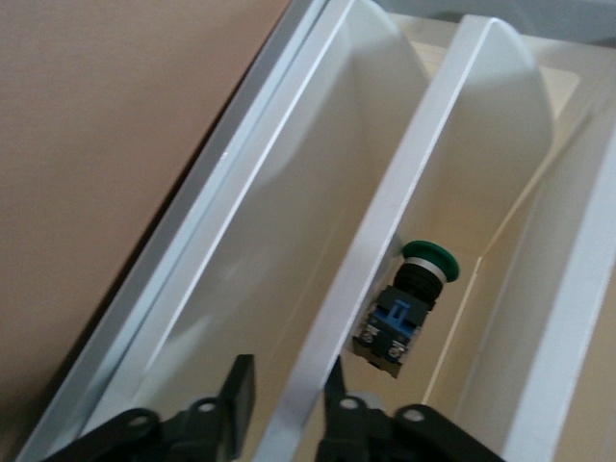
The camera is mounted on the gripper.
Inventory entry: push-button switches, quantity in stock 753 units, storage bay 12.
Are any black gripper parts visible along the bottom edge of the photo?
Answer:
Yes, black gripper parts are visible along the bottom edge.
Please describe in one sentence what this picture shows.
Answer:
The picture shows a green-capped push button with a black and blue body lying in a white compartment between dividers, with black gripper fingers visible at the bottom edge and a brown surface to the left.
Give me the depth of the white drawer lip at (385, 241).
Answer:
5.7 inches
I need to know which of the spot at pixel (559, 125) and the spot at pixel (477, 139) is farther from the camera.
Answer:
The spot at pixel (477, 139)
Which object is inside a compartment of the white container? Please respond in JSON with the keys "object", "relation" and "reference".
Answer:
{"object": "green-capped push button", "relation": "in", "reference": "white compartment"}
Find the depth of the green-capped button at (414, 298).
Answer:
8.8 inches
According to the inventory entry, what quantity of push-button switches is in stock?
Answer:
The quantity in stock is 753 units.
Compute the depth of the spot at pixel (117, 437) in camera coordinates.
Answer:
4.0 inches
